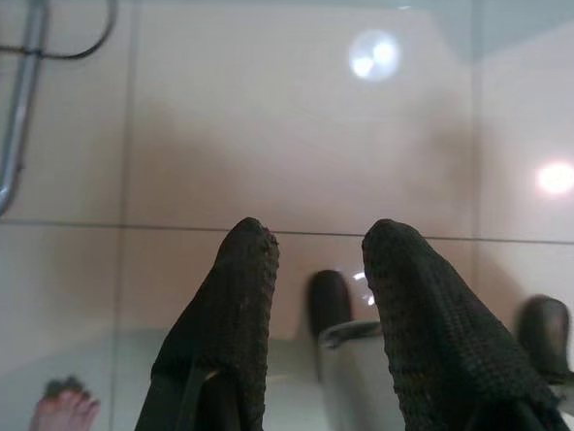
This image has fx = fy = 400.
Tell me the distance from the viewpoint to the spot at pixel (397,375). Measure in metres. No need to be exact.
0.08

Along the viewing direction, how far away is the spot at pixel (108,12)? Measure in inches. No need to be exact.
26

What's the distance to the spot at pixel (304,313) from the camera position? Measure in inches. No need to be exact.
24

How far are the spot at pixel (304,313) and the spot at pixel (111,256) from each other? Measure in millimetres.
337

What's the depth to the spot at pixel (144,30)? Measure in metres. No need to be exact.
0.67

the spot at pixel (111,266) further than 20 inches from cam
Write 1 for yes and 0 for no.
1

